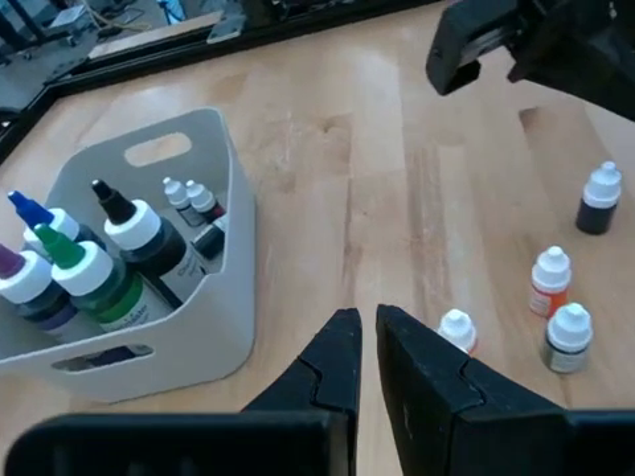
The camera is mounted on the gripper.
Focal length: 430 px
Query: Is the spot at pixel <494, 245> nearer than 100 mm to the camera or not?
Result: no
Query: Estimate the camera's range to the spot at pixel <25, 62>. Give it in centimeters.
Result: approx. 380.8 cm
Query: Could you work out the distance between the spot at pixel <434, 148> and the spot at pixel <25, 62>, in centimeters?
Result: approx. 461.3 cm
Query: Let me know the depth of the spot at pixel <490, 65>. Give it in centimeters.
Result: approx. 41.2 cm
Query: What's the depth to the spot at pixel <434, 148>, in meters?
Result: approx. 0.356 m
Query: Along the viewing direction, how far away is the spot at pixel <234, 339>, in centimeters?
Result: approx. 25.5 cm
